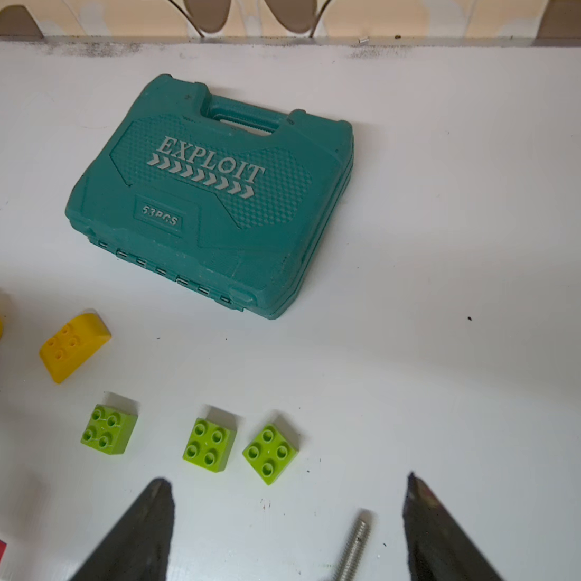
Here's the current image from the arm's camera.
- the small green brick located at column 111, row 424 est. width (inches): 1.5
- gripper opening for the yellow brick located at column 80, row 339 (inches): 1.4
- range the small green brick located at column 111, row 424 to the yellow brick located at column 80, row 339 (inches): 3.4
